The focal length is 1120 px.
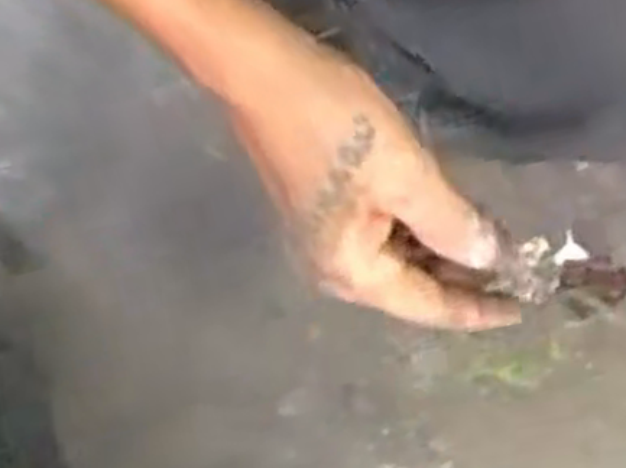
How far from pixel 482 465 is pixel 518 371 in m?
0.052

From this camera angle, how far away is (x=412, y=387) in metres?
0.556

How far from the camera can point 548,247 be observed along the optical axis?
1.893 feet

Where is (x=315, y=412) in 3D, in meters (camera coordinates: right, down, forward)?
(0.001, 0.089, 0.555)

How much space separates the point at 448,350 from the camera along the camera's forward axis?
1.842 feet

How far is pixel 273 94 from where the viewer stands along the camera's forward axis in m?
0.407

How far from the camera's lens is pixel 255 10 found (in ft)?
1.339

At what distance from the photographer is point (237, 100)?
41.2 centimetres

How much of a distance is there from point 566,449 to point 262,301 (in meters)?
0.172

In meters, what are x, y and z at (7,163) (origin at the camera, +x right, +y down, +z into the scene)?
(-0.154, -0.034, 0.605)

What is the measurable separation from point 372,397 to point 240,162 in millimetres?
145

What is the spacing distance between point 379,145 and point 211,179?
205 millimetres

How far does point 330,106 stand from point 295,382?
196 mm

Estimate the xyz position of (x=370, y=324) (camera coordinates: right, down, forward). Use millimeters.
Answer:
(29, 45, 561)

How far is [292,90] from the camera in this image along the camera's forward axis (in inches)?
15.99

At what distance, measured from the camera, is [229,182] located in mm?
602

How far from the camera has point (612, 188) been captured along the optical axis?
57.1 centimetres

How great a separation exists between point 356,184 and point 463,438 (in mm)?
193
